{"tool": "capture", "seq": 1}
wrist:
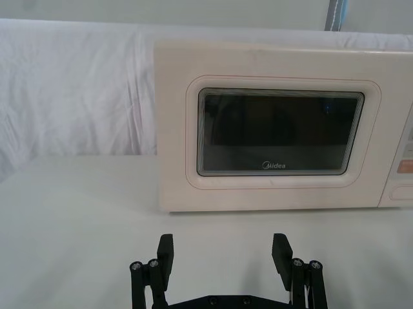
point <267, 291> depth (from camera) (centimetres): 28.0
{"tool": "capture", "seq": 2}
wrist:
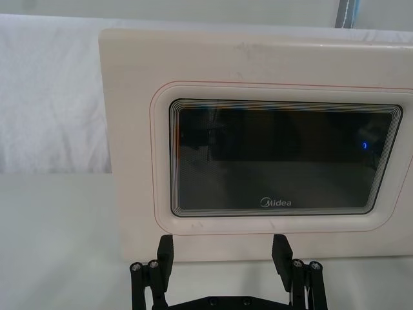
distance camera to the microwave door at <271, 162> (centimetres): 25.6
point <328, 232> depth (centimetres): 28.8
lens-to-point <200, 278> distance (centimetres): 28.8
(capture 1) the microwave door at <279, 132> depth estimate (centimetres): 35.4
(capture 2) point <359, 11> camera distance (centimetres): 74.7
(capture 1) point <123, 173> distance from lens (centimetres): 53.2
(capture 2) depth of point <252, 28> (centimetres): 52.7
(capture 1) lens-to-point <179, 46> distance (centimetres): 29.1
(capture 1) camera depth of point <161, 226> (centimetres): 37.9
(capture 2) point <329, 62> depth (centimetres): 21.8
